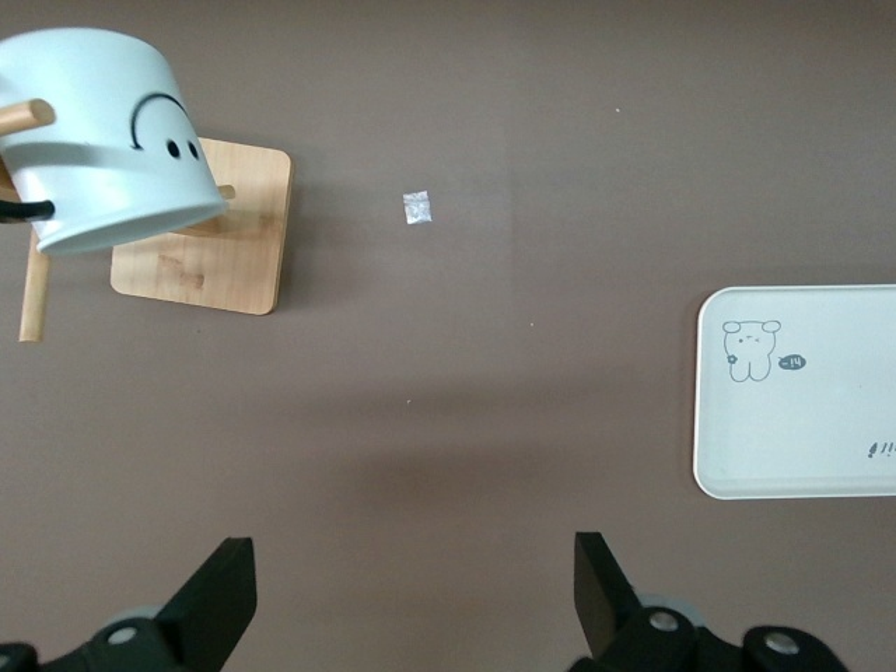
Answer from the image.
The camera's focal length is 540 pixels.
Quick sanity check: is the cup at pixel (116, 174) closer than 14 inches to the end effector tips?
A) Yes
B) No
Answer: A
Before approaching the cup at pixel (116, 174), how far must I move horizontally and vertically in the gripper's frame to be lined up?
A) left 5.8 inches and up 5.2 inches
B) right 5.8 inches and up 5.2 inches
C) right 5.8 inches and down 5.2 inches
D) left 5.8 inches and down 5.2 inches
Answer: A
